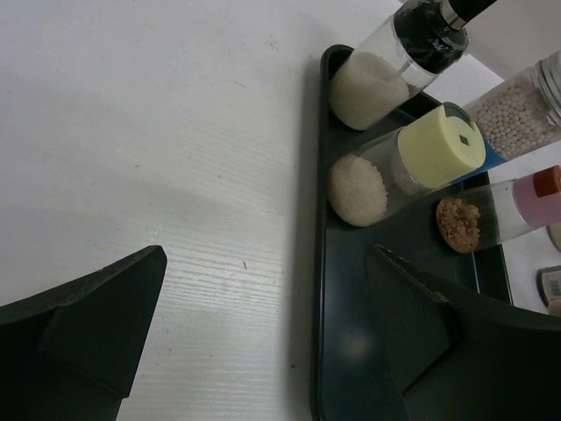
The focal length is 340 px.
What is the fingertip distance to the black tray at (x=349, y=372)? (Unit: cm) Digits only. 14.6
